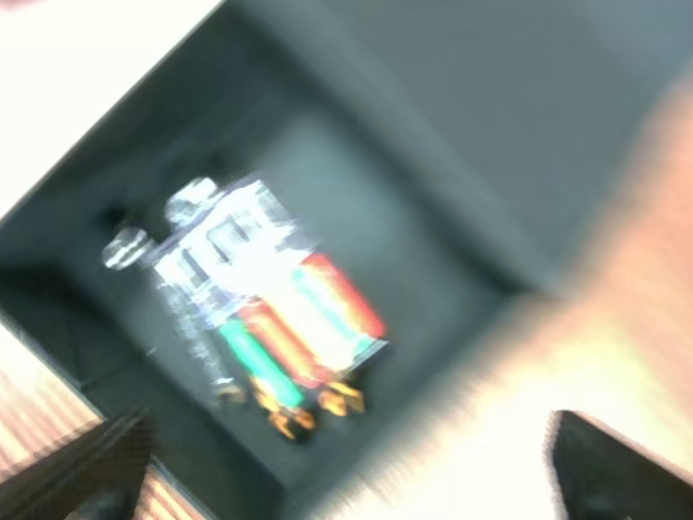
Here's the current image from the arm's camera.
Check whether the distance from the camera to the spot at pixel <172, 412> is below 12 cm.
No.
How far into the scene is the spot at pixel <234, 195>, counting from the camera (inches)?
I'd say 10.0 in.
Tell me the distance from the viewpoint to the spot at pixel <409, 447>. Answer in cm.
29.5 cm.
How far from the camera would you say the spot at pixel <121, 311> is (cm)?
Maybe 28.7 cm.
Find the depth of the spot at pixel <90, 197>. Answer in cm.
It's roughly 24.9 cm from the lens.
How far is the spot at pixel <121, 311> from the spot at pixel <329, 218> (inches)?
Roughly 5.5 in in a straight line.
